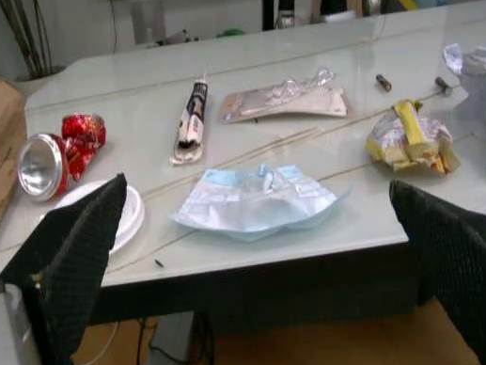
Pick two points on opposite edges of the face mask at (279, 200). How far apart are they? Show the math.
Physical size ≈ 14.3 cm
Edges: (181, 208), (336, 197)
Size in pixels = √((336 − 181)² + (208 − 197)²) = 155 px
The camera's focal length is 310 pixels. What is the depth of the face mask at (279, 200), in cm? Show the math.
Distance = focal length × physical size / size in pixels = 310 × 14.3 / 155 = 28.6 cm
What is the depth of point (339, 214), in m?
0.27
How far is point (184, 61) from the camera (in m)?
0.76
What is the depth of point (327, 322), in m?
1.15
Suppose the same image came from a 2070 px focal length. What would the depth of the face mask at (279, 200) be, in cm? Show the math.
Distance = focal length × physical size / size in pixels = 2070 × 14.3 / 155 = 191.0 cm
